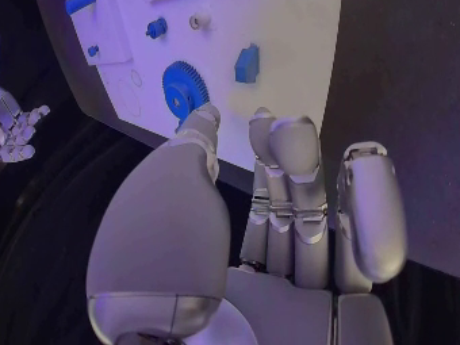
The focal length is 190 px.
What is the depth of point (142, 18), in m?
0.16
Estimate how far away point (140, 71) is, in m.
0.21
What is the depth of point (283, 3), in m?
0.10
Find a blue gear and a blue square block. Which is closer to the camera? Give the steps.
Blue gear: at (184, 89), depth ~ 17.4 cm
Blue square block: at (248, 68), depth ~ 11.8 cm
Compare the depths: 11.8 < 17.4
Closer to the camera: blue square block
